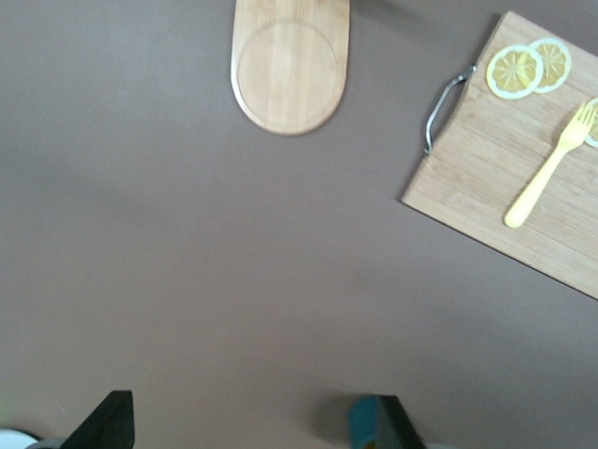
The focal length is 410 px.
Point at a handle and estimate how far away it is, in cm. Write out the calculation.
Location: (528, 197)
Edge pixels: (509, 226), (560, 150)
Span in the image = sqrt((560 - 509)**2 + (226 - 150)**2) = 92 px
True span ~ 10.3 cm
Depth = focal length * true span / span in the image = 410 * 10.3 / 92 = 45.9 cm
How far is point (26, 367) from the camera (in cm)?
60.7
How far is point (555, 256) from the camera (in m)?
0.517
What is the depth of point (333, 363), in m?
0.581
